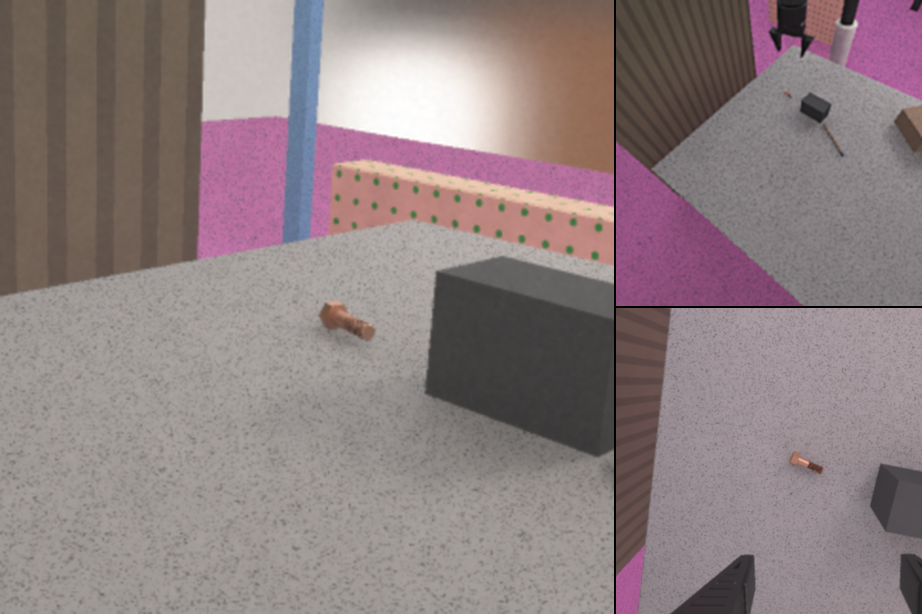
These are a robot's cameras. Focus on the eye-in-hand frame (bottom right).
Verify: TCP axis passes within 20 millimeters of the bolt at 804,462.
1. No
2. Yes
2. Yes
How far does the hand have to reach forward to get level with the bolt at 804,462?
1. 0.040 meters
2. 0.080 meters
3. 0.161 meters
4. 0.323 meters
3. 0.161 meters
